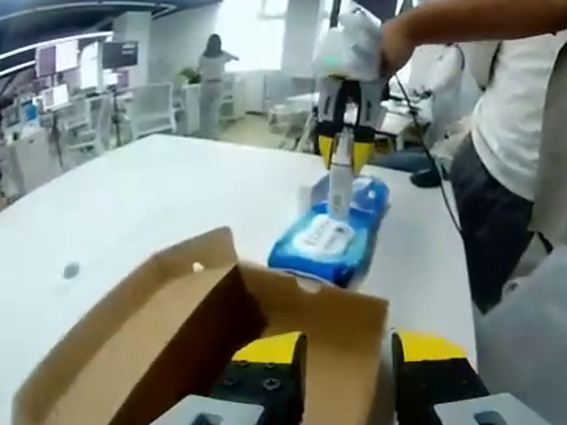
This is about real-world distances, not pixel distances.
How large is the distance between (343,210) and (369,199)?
13.4 centimetres

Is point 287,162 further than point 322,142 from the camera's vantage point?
Yes

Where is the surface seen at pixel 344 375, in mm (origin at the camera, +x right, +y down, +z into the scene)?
(54, 167, 247)

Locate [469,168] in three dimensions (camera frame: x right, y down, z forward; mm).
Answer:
(538, -134, 681)

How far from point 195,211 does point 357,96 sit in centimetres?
37.5

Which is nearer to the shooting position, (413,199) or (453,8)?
(453,8)

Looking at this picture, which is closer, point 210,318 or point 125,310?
point 210,318

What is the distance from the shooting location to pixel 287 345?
0.318 ft

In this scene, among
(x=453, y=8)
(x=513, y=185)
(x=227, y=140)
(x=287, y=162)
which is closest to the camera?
(x=453, y=8)

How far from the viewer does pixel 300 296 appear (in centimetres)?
26.3

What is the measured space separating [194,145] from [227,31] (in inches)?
196.21

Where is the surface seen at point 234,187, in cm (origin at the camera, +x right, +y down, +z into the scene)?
(-11.6, -5.6, 64.4)

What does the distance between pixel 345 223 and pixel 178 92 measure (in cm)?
396.4

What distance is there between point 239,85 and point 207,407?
517.7cm

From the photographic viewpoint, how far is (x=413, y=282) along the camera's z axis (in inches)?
14.36

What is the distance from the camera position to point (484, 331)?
0.27 m

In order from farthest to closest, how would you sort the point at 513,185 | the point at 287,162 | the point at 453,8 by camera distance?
the point at 287,162 → the point at 513,185 → the point at 453,8

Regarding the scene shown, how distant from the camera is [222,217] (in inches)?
20.94

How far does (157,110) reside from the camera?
8.631ft

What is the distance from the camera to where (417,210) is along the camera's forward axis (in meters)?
0.55

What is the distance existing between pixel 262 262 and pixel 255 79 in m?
4.94

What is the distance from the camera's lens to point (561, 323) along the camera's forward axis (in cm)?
15.7

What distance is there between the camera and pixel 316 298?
0.26 m
